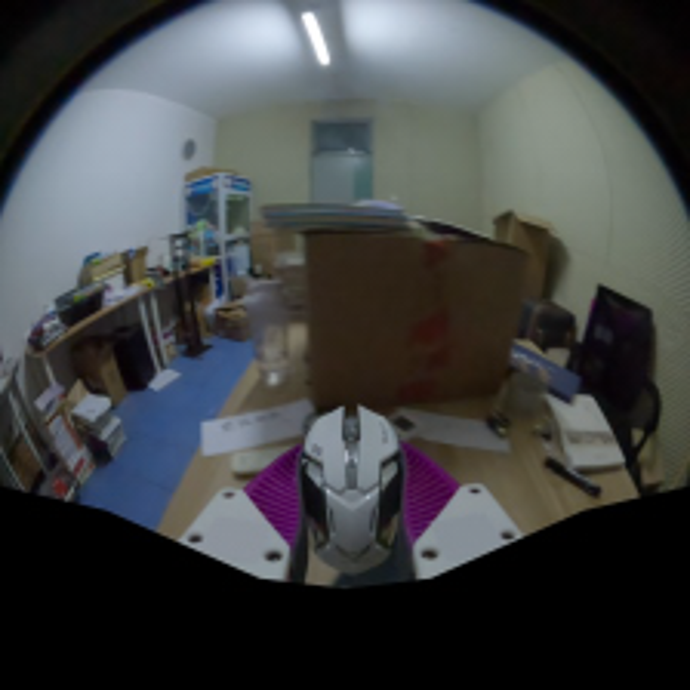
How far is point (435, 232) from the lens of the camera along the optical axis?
0.428 m

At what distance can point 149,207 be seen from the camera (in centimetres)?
210.4

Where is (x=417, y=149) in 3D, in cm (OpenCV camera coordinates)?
(103.6, -280.8, 302.3)

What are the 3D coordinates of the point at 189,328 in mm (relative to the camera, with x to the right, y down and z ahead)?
(-1553, -162, 2362)

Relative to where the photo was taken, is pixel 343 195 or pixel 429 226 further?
pixel 343 195

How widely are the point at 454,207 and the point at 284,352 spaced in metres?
3.785

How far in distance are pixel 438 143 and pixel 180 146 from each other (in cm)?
365.9

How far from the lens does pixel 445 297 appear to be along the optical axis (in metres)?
0.420

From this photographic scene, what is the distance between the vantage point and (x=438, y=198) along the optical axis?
10.769ft

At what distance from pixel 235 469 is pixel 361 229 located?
1.312ft

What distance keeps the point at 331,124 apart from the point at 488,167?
236.0 cm

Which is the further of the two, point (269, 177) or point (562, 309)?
point (269, 177)

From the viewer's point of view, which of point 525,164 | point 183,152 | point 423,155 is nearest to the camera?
point 525,164

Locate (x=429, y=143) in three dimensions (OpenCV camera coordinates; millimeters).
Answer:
(1229, -2935, 2960)

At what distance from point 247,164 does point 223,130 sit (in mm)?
973

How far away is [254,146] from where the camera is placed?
10.259ft

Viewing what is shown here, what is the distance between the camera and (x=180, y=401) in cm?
164.8

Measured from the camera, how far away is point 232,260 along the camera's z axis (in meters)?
3.131

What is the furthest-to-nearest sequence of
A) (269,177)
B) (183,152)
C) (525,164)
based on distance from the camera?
(269,177) → (183,152) → (525,164)

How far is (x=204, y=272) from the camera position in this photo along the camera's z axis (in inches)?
111.47

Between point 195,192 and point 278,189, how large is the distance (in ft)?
4.090

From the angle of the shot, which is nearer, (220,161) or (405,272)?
(405,272)

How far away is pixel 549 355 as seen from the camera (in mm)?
1380
